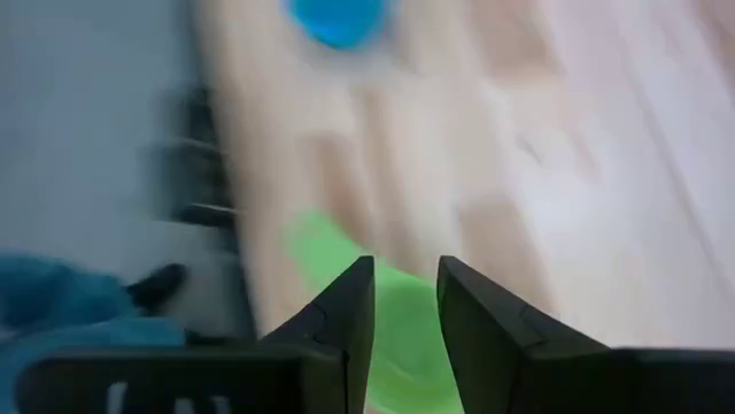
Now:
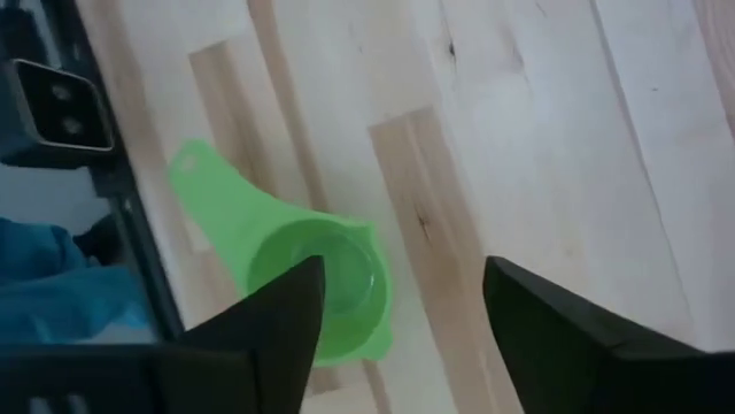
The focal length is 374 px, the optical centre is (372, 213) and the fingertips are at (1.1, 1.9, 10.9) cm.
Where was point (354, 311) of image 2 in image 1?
[436, 377]
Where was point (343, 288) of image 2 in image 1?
[427, 351]
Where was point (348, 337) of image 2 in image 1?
[429, 406]
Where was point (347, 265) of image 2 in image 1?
[432, 328]
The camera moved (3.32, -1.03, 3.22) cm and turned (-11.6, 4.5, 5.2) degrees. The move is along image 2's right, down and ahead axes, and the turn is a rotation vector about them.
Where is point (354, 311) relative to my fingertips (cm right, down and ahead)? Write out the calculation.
Match in image 1: (436, 377)
Lens distortion: small
Corrected for the turn = (436, 377) rotated by (11.6, -4.5, -5.2) degrees = (413, 287)
Shift in x = 413 − 354 = 59 px
Pixels from centre = 413 − 372 = 41 px
Depth = (focal length × move right − pixels from centre × move ahead) / shift = (374 × 3.32 − 41 × 3.22) / 59 = (1241.68 − 132.02) / 59 = 1109.66 / 59 = 18.8 cm
Right of the camera = (x − centre x) × depth / focal length = (354 − 372) × 18.8 / 374 = -0.9 cm
Down from the camera = (y − centre y) × depth / focal length = (311 − 213) × 18.8 / 374 = 4.9 cm
From the fingertips = (right, down, depth) − fingertips = (-0.9, 4.9, 18.8) − (1.1, 1.9, 10.9) = (-2.0, 3.0, 7.9) cm
Between the fingers? no
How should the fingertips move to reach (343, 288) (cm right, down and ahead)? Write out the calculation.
Match in image 1: (427, 351)
Lens distortion: small
Corrected for the turn = (427, 351) rotated by (11.6, -4.5, -5.2) degrees = (403, 265)
Shift in x = 403 − 343 = 60 px
Pixels from centre = 403 − 372 = 31 px
Depth = (focal length × move right − pixels from centre × move ahead) / shift = (374 × 3.32 − 31 × 3.22) / 60 = (1241.68 − 99.82) / 60 = 1141.86 / 60 = 19.0 cm
Right of the camera = (x − centre x) × depth / focal length = (343 − 372) × 19.0 / 374 = -1.5 cm
Down from the camera = (y − centre y) × depth / focal length = (288 − 213) × 19.0 / 374 = 3.8 cm
From the fingertips = (right, down, depth) − fingertips = (-1.5, 3.8, 19.0) − (1.1, 1.9, 10.9) = (-2.6, 1.9, 8.1) cm
Between the fingers? no
